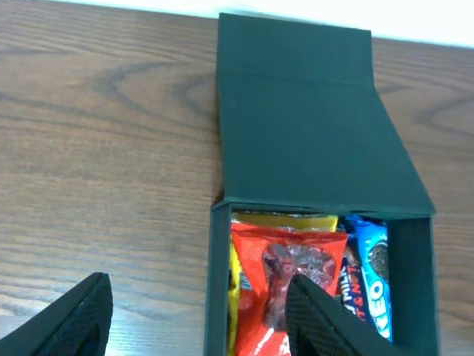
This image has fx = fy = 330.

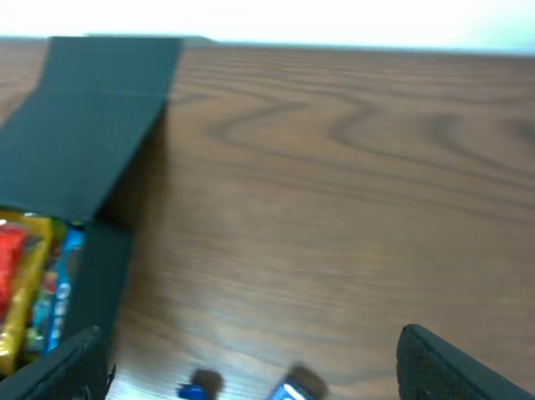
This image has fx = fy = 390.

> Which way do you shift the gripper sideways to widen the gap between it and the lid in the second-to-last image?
Left.
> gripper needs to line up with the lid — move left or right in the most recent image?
Left.
